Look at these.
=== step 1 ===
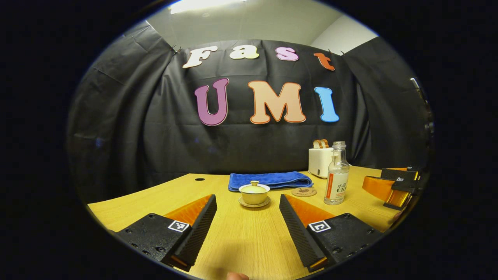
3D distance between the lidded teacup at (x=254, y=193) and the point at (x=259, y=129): 484 mm
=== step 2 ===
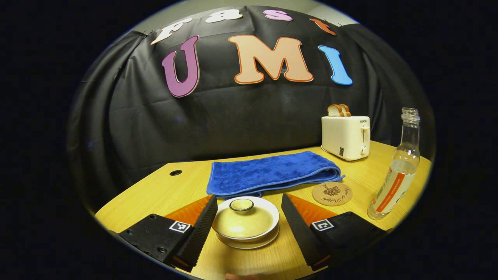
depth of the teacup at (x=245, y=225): 106 mm
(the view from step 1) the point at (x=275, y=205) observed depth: 301 mm
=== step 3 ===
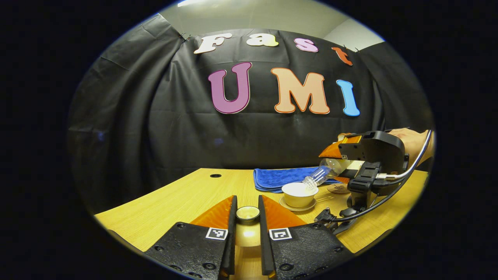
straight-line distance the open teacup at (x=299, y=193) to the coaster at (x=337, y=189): 175 mm
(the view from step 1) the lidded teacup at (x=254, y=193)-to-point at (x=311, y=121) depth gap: 417 mm
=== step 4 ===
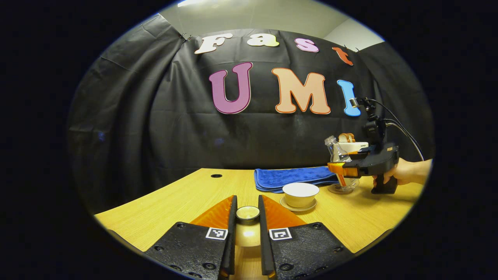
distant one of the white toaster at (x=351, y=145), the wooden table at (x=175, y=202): the white toaster
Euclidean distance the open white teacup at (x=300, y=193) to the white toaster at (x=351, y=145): 397 mm
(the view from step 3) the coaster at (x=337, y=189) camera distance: 287 mm
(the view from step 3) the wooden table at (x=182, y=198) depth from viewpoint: 284 mm
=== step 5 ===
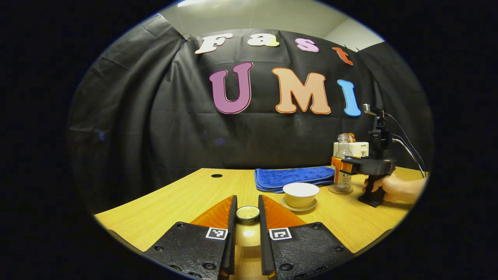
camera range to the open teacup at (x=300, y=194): 228 mm
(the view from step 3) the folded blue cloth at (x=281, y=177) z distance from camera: 433 mm
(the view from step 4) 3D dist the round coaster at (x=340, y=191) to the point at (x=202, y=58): 1064 mm
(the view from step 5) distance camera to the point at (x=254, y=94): 620 mm
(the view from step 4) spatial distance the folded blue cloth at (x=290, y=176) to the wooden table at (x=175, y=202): 381 mm
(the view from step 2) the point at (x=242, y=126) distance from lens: 503 mm
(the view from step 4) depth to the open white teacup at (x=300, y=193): 235 mm
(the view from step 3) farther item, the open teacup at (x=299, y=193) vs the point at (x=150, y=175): the point at (x=150, y=175)
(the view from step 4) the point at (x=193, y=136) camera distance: 653 mm
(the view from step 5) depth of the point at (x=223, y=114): 642 mm
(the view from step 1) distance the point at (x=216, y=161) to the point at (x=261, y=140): 309 mm
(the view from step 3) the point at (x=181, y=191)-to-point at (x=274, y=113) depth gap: 297 mm
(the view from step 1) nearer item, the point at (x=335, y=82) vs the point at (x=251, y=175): the point at (x=251, y=175)
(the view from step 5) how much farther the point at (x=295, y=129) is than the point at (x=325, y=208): 412 mm
